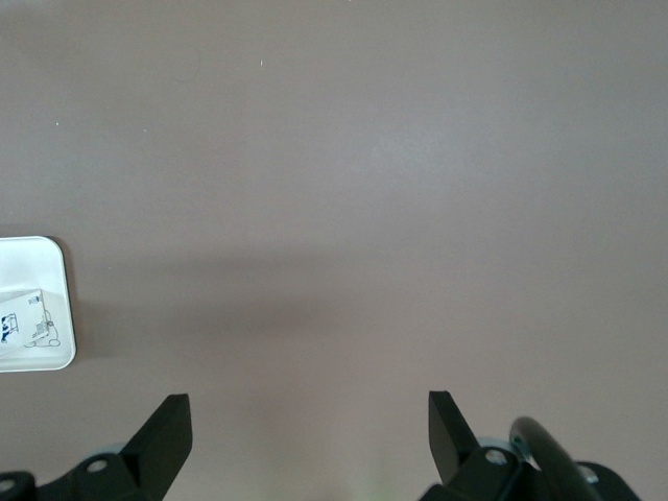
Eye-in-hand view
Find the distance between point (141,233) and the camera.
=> 0.632 m
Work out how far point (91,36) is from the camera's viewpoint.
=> 0.593 m
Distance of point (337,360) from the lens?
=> 0.654 m
